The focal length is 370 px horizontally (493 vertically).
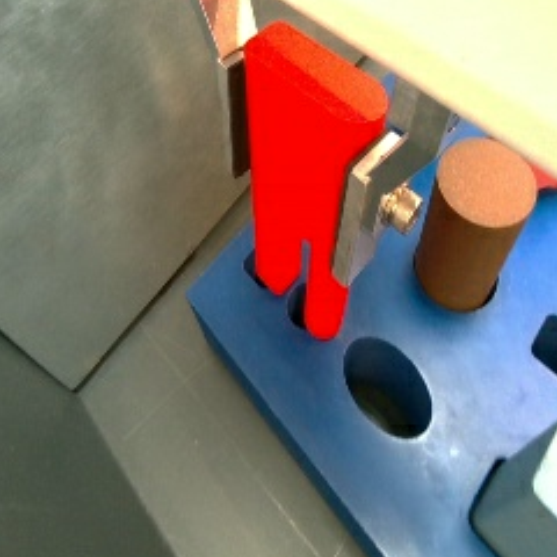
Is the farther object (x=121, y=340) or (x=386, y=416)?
(x=121, y=340)

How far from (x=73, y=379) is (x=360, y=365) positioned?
0.190 metres

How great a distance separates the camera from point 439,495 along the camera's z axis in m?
0.154

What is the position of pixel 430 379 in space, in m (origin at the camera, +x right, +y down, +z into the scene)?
(0.073, 0.036, 0.175)

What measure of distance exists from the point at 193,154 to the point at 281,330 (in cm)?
14.3

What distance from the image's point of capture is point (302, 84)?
0.403 ft

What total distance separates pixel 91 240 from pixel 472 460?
9.59 inches

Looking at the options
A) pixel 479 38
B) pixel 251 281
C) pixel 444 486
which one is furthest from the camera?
pixel 251 281

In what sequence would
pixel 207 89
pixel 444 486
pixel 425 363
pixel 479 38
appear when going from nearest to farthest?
pixel 479 38
pixel 444 486
pixel 425 363
pixel 207 89

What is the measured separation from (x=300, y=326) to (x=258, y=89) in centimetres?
12.5

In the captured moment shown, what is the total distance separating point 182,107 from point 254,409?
17.6 centimetres

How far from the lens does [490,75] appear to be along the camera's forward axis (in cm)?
6.1

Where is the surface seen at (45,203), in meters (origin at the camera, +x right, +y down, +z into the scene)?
(-0.153, -0.037, 0.233)

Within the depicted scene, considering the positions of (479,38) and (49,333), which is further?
(49,333)

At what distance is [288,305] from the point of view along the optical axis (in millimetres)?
205

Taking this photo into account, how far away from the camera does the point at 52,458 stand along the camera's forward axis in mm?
185

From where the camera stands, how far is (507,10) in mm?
62

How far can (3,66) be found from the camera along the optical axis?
222 millimetres

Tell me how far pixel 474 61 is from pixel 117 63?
0.255 meters

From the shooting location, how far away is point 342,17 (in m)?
0.079

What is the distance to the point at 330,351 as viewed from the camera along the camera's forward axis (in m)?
0.187

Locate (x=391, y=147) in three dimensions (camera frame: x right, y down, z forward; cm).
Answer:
(3.3, -2.9, 10.8)

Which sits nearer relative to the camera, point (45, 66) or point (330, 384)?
point (330, 384)
